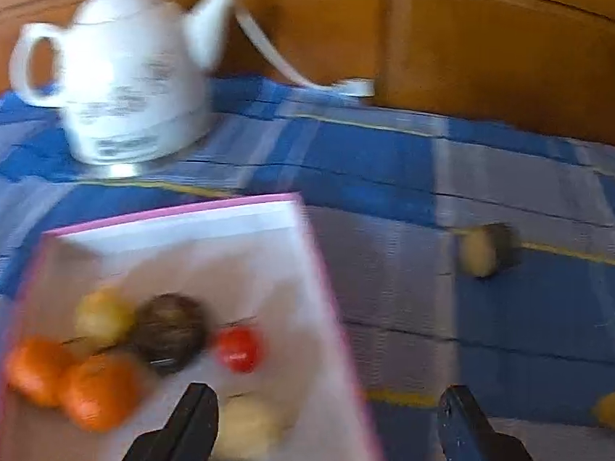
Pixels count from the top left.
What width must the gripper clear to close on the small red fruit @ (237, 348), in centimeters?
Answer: It measures about 2.7 centimeters.
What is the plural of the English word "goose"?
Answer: The plural of "goose" is "geese".
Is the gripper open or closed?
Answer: It is open.
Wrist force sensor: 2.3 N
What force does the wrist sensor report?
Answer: 2.3 N
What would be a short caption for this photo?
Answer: Tabletop with a checked cloth
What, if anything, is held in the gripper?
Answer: The gripper does not appear to be holding anything.
